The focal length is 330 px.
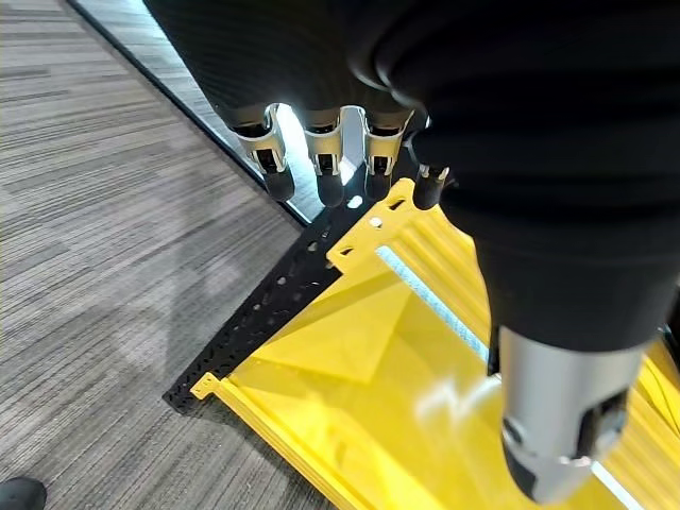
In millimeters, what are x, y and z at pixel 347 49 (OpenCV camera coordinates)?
(0, -46, 67)

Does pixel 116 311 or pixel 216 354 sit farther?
pixel 116 311

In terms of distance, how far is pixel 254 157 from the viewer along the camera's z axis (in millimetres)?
144

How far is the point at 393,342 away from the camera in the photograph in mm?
684

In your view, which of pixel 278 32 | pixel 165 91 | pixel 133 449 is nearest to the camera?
pixel 278 32

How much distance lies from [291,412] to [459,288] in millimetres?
349

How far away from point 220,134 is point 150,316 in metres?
0.60

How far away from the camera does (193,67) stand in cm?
8.2

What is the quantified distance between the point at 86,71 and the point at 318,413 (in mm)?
1003

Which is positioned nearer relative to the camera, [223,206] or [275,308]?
[275,308]

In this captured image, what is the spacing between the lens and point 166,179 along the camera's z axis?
0.81 m

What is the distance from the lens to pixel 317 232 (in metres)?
0.25

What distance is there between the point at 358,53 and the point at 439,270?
16.7 cm

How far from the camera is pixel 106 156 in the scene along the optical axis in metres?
0.75

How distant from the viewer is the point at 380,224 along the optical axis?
21.9 cm

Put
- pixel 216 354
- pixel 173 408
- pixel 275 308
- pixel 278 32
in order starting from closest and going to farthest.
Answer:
pixel 278 32 → pixel 275 308 → pixel 216 354 → pixel 173 408

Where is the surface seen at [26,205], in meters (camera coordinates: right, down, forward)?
(-0.580, -0.126, 0.599)

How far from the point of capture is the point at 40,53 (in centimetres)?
78.0

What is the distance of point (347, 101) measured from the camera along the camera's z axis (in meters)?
0.09

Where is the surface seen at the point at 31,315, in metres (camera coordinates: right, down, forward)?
(-0.499, 0.063, 0.526)

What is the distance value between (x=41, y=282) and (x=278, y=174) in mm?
626

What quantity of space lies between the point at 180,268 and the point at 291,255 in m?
0.53

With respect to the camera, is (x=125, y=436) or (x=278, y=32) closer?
(x=278, y=32)
